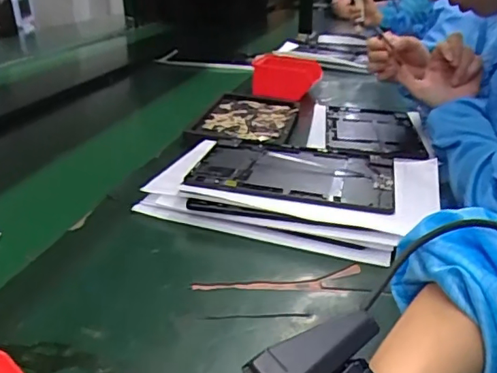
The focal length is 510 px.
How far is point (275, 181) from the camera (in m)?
0.629
